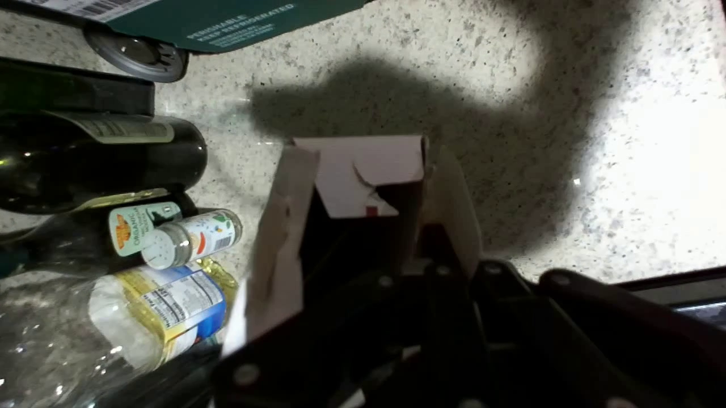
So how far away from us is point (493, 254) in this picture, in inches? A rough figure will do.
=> Around 15 inches.
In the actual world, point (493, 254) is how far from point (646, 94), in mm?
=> Around 179 millimetres, point to point.
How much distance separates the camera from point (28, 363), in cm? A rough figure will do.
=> Approximately 36 centimetres.
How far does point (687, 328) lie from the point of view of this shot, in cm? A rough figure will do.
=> 10 centimetres.
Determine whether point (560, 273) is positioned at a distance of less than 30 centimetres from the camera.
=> yes
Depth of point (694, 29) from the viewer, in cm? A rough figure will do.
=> Looks like 32 centimetres.
